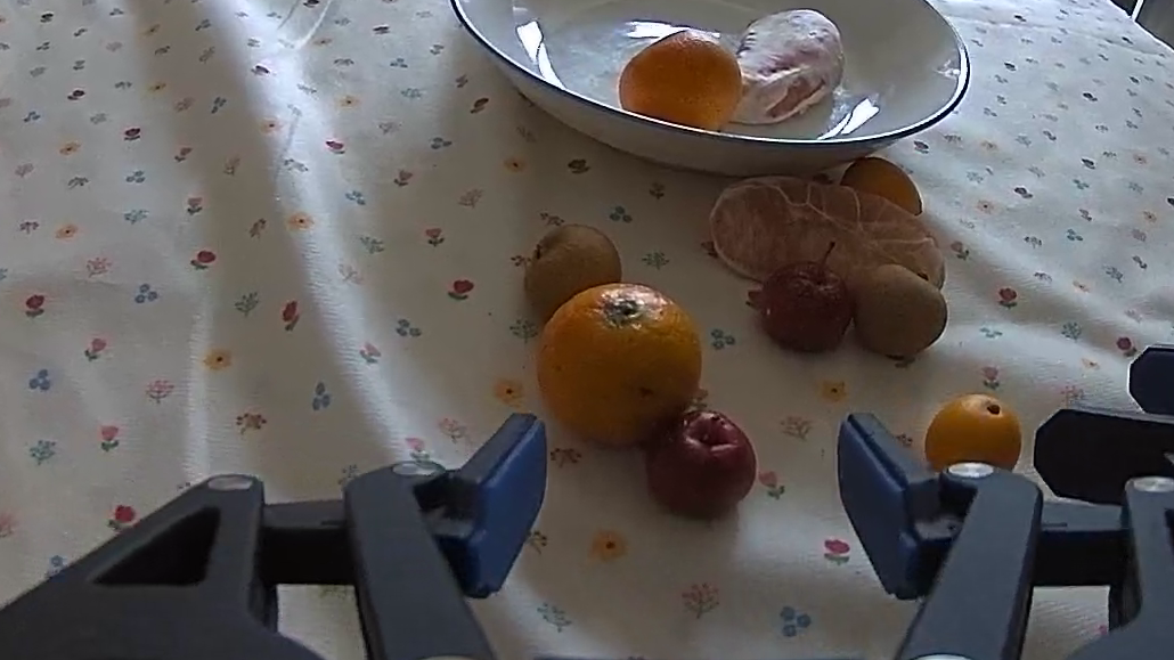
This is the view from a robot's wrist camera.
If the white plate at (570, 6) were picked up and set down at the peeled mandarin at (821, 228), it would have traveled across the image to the right.
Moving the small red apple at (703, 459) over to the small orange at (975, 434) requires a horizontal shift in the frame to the right.
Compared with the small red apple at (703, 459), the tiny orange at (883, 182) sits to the right in the photo.
